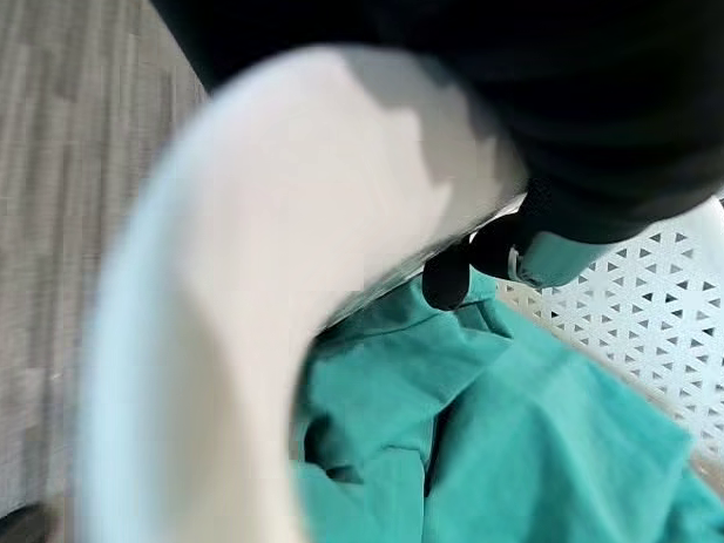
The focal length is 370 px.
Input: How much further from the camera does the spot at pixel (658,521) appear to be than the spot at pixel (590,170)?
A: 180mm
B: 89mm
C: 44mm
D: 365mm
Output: B
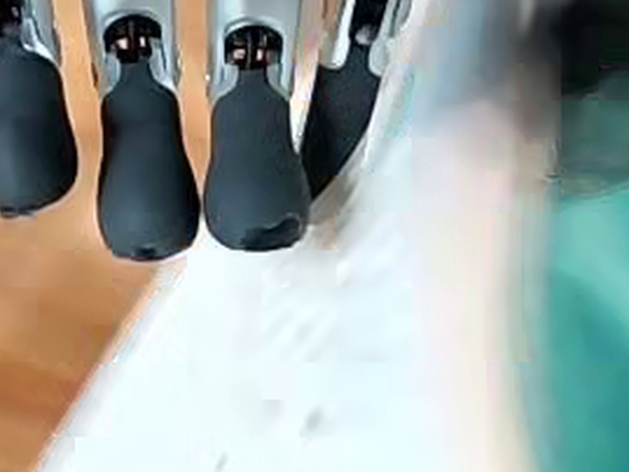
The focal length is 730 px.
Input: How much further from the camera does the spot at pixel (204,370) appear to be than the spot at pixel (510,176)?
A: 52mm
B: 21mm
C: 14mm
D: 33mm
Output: D
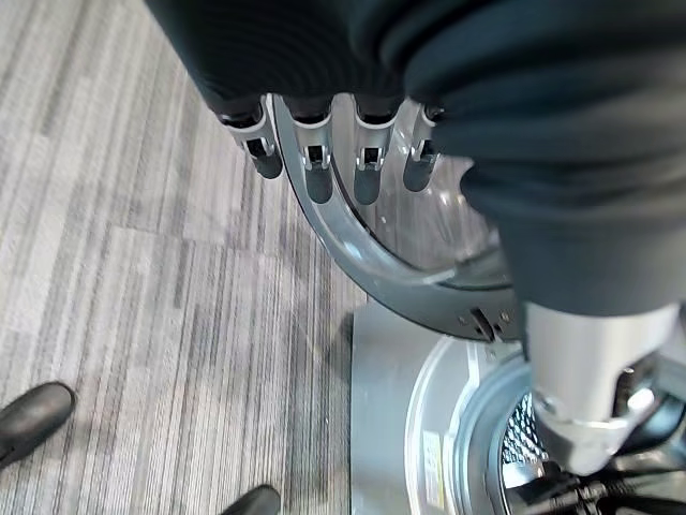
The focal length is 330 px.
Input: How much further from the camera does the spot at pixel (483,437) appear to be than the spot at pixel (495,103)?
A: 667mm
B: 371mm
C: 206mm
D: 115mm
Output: B
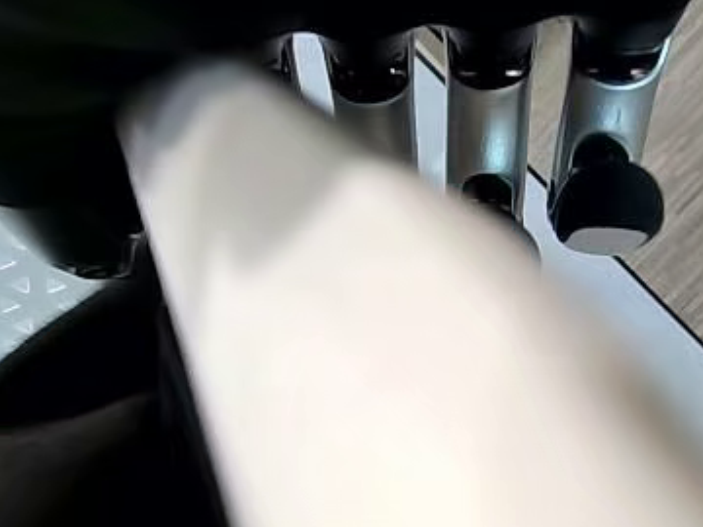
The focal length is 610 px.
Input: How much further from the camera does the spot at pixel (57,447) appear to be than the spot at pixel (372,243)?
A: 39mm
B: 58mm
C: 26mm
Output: C
